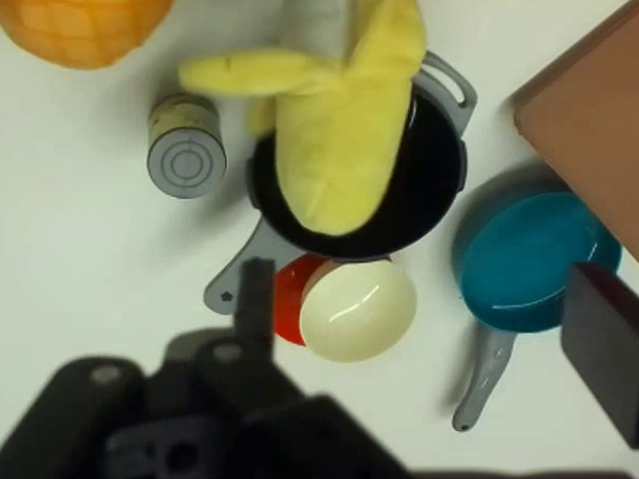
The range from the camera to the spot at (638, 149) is 45.4 centimeters.
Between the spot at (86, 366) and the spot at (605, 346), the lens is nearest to the spot at (86, 366).
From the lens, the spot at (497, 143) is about 51.6 centimeters away.
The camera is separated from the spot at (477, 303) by 56.3 centimeters.
